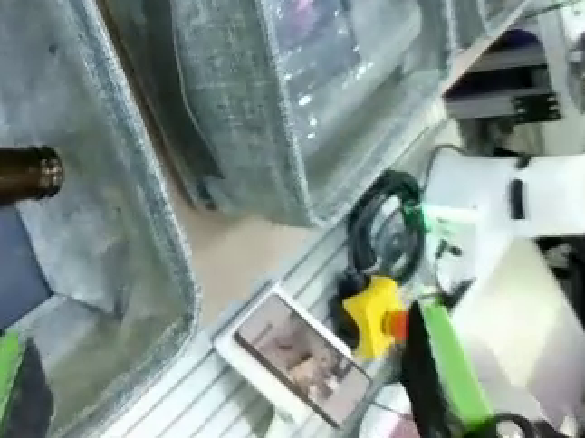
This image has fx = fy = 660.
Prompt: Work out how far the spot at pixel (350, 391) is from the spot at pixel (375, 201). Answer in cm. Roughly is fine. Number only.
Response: 27

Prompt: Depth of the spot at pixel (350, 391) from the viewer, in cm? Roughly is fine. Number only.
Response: 66

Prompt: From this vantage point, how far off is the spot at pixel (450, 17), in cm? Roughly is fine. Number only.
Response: 55

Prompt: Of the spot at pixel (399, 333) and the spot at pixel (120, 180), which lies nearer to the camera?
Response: spot at pixel (120, 180)

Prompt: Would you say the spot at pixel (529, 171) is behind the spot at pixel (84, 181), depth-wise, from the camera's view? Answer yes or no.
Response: yes

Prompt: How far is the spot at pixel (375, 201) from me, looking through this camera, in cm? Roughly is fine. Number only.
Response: 83

